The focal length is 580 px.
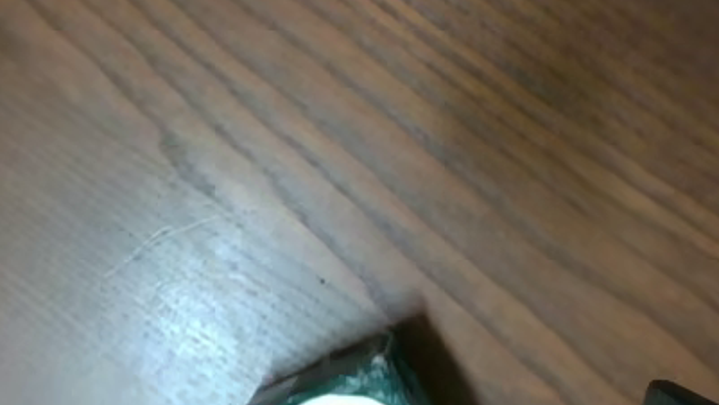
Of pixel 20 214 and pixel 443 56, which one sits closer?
pixel 443 56

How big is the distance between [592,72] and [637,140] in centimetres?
2.5

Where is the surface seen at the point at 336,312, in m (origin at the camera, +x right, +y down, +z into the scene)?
(-0.009, 0.040, 0.209)

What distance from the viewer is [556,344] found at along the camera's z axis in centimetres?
19.8

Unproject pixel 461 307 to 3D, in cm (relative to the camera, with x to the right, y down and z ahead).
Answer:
(3.5, 3.6, 20.2)

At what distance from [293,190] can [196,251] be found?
4.5 cm

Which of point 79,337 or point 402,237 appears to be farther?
point 79,337

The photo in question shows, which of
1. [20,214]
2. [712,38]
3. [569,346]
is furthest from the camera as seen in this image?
[20,214]

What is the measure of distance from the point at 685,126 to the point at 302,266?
0.130 meters

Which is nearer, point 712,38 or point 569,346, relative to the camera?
point 712,38

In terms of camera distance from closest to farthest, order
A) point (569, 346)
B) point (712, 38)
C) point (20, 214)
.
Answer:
1. point (712, 38)
2. point (569, 346)
3. point (20, 214)

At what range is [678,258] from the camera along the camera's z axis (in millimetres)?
188

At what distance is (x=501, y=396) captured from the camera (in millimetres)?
204

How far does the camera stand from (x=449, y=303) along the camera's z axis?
20.2cm

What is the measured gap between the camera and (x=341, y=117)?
0.198m

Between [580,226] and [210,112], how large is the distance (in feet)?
0.428

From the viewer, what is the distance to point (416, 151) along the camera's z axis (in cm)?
19.6

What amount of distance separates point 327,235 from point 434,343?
0.176 ft

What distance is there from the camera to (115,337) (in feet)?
0.744

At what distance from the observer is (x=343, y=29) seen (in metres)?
0.193

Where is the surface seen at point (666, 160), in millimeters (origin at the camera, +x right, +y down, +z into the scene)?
(93, -13, 184)

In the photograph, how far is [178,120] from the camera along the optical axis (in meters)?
0.207

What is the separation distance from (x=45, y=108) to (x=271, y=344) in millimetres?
124
